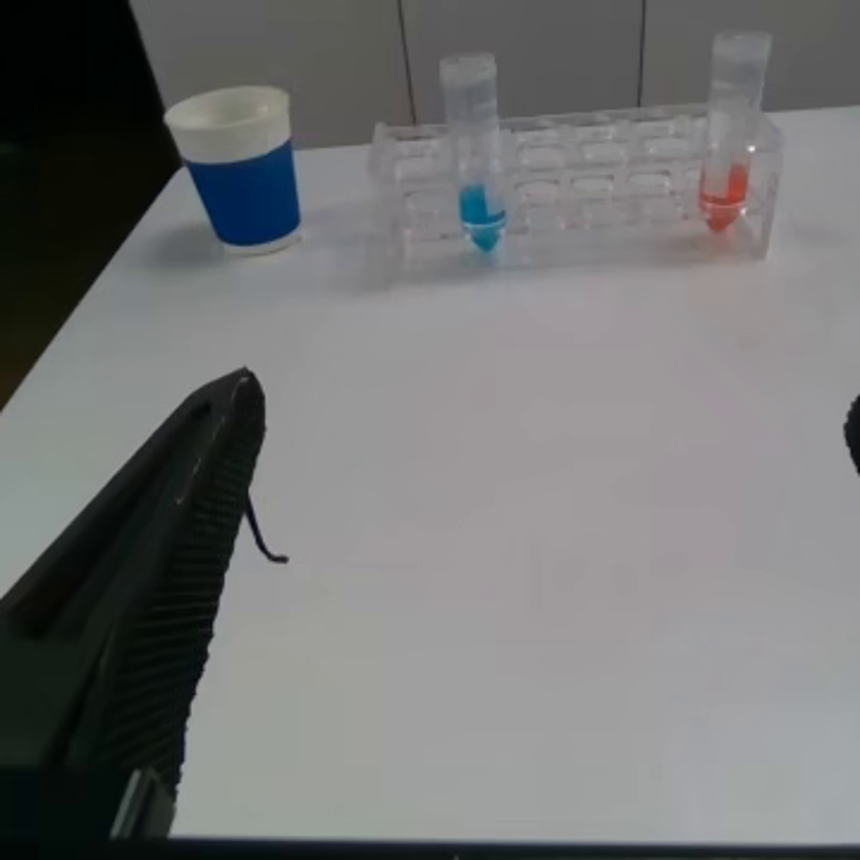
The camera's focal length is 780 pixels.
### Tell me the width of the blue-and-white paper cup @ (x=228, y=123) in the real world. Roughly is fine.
6 cm.

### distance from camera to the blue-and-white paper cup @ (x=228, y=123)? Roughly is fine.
51 cm.

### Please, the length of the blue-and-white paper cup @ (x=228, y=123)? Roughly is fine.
11 cm.

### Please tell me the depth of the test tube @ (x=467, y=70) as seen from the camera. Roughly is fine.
44 cm.

